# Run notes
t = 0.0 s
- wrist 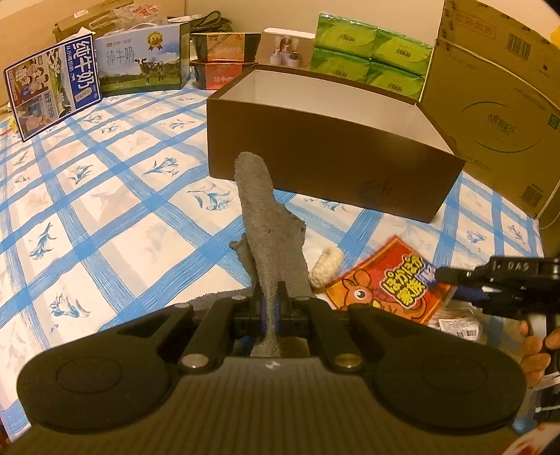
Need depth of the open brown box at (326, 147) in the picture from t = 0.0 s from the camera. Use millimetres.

301

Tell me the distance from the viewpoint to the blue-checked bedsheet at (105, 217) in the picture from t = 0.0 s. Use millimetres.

291

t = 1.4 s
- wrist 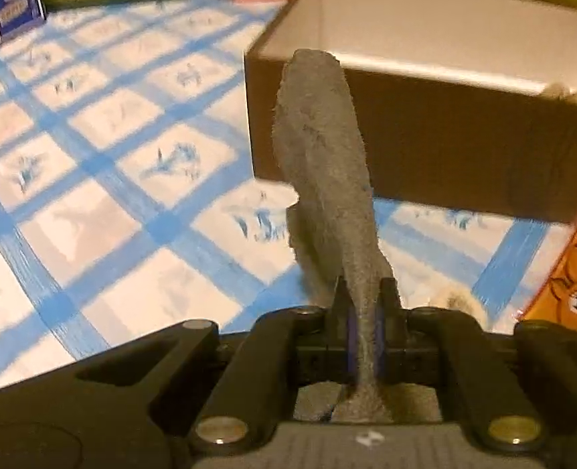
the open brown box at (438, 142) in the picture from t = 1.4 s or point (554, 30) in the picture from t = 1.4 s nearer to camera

open brown box at (438, 142) in the picture from t = 1.4 s

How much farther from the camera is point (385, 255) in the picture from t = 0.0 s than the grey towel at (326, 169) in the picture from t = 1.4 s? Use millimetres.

153

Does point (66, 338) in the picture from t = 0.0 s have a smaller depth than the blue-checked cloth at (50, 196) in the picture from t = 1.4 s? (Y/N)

Y

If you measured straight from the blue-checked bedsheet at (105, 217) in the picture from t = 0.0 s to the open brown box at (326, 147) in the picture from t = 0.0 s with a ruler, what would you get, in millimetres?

294

